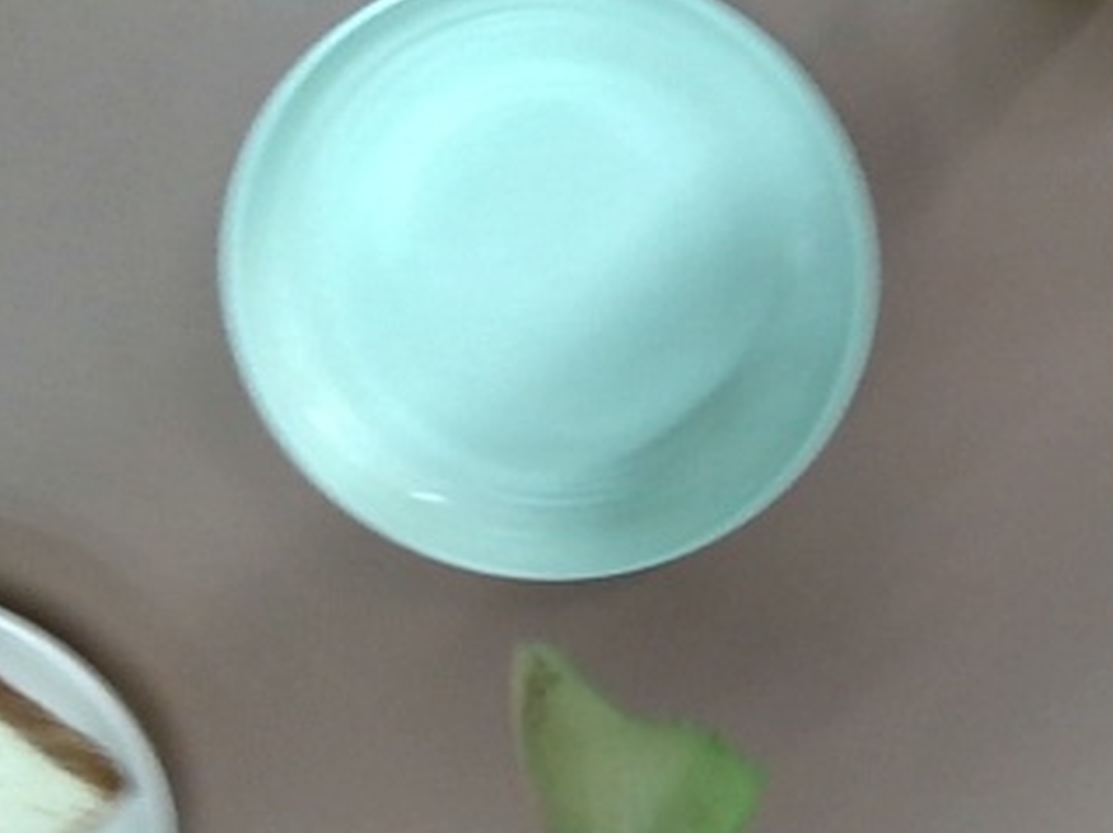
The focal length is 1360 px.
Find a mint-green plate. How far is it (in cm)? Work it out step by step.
Location: (554, 236)
Edge pixels: (222, 269), (876, 269)
Size in pixels = 876 - 222 = 654 px
Physical size ~ 20.2 cm
Depth = focal length * physical size / size in pixels = 1360 * 20.2 / 654 = 42.0 cm
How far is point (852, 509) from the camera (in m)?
0.49
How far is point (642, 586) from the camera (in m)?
0.49
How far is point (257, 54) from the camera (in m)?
0.41
